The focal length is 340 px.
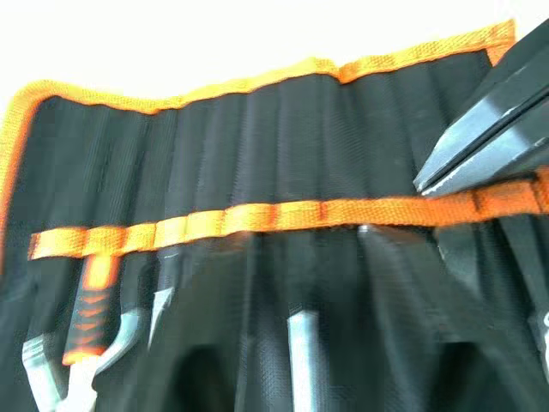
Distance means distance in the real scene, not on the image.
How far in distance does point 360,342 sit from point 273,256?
0.111ft

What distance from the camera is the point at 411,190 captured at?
10.2 cm

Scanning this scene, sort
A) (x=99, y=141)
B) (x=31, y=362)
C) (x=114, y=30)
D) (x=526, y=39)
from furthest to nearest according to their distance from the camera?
(x=114, y=30)
(x=99, y=141)
(x=31, y=362)
(x=526, y=39)

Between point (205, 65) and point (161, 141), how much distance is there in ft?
0.130

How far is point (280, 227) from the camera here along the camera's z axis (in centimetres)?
10.4

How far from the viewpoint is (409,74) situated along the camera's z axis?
0.119 metres

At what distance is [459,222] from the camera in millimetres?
98

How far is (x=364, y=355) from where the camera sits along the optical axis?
0.280 ft

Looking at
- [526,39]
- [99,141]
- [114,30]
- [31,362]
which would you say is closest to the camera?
[526,39]

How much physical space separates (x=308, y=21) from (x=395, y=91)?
5.6 centimetres

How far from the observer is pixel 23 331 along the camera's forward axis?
108 millimetres

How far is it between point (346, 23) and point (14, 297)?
0.160 meters

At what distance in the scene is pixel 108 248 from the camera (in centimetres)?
11.5

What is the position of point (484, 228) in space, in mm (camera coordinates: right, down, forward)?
(62, 7, 98)

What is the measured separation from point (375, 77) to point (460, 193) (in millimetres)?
52

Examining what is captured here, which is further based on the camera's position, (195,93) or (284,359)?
(195,93)

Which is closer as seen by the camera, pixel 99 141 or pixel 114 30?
pixel 99 141

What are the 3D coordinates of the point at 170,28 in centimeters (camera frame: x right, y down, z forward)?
(-5.2, -8.8, 16.6)

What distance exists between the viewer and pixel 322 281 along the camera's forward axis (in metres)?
0.097

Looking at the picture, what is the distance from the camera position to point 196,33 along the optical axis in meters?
0.159

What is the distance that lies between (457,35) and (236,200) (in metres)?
0.100

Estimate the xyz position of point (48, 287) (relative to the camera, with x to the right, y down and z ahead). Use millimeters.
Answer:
(-77, 28, 114)

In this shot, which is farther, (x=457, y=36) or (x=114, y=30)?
(x=114, y=30)
